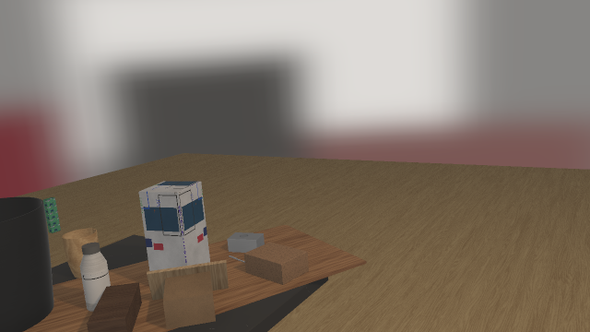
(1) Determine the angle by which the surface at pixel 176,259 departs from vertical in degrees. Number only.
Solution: 0
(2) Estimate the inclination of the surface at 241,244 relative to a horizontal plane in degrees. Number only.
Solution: 89
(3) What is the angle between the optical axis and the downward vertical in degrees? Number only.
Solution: 79
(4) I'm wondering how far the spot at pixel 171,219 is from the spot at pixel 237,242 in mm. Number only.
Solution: 239
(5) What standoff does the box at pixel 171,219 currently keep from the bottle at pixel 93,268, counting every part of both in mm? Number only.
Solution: 77
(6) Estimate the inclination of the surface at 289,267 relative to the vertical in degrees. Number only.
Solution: 0
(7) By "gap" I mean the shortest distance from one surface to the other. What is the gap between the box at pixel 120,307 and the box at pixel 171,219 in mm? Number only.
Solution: 61
